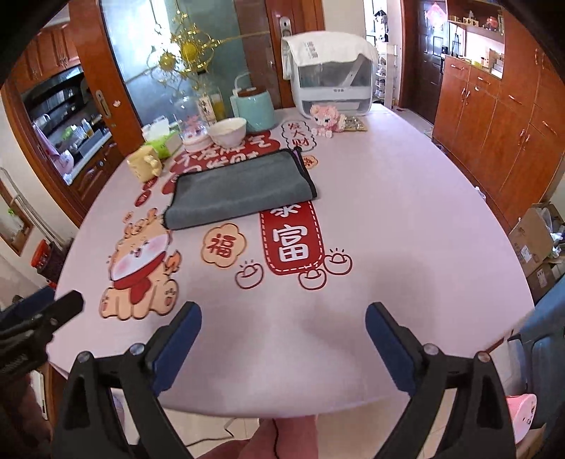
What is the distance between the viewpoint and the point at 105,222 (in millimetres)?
464

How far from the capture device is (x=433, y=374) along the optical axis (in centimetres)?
5.3

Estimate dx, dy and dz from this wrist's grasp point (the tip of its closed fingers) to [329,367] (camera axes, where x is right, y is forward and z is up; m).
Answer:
(0.056, 0.097, -0.115)

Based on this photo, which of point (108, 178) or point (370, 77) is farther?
point (108, 178)

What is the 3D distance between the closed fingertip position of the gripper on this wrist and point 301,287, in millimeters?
168

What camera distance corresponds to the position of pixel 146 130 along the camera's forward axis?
0.629 metres

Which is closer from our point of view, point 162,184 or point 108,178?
point 162,184

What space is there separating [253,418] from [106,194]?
0.799m

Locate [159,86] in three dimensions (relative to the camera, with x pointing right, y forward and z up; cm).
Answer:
(-49.0, 57.8, 61.7)

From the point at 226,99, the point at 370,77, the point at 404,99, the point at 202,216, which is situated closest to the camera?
the point at 202,216

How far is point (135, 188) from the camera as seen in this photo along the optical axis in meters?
0.534

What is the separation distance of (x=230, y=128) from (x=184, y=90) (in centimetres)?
36.1

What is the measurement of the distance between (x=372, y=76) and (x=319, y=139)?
1.028 feet

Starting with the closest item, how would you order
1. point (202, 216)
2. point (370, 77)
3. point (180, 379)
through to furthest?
point (180, 379) < point (202, 216) < point (370, 77)

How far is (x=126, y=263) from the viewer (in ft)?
1.185

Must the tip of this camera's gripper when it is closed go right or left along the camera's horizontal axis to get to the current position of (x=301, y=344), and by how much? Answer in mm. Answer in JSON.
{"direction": "right", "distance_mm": 21}

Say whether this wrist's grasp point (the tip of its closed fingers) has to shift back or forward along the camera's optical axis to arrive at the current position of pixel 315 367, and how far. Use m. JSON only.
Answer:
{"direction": "forward", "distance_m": 0.100}

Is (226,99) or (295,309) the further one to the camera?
(226,99)

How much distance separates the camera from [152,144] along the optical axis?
0.562 metres

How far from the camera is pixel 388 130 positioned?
53.6 centimetres

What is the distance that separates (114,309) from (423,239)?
57.0 cm

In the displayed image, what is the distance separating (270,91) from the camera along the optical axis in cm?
67.2

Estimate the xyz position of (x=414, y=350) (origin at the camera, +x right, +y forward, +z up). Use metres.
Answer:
(0.053, 0.068, -0.044)

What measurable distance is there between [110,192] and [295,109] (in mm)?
734

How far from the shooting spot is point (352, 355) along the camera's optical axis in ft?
0.755

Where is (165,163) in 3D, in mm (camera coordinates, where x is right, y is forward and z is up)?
(-378, 584, 252)

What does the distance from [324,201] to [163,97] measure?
788 mm
